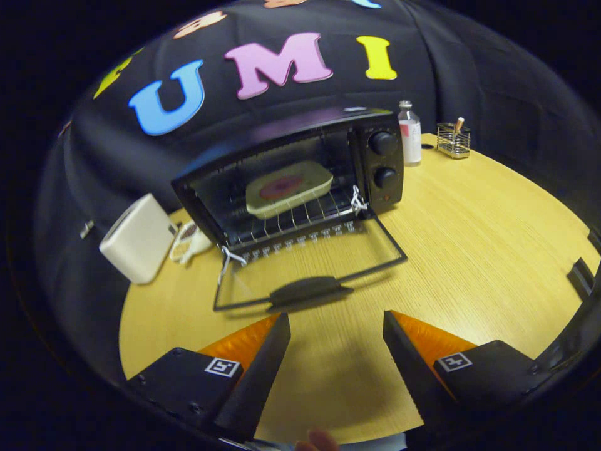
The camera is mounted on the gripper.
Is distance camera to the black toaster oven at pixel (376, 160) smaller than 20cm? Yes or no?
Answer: no
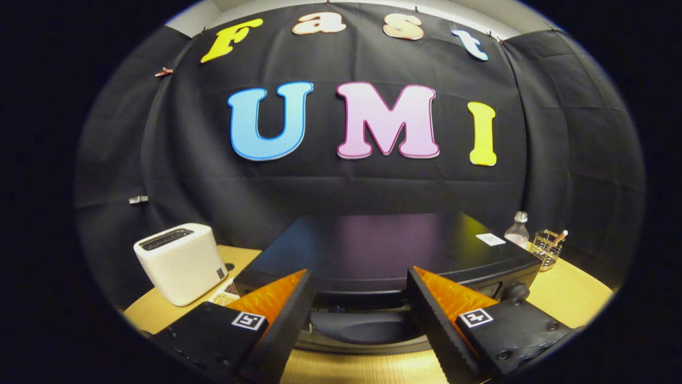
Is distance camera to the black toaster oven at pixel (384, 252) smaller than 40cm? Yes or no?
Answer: yes
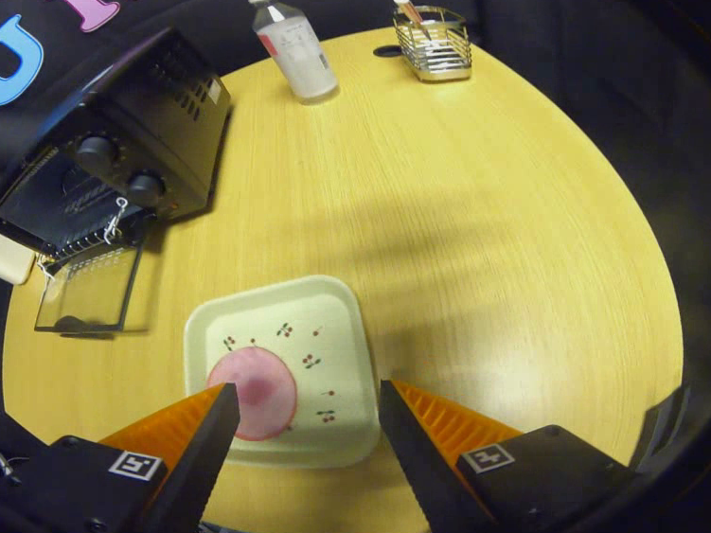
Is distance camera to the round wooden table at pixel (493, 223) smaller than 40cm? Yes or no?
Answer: yes
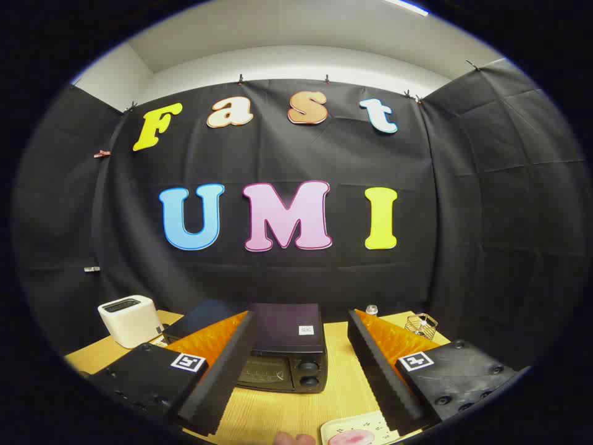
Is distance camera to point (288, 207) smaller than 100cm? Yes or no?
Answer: yes
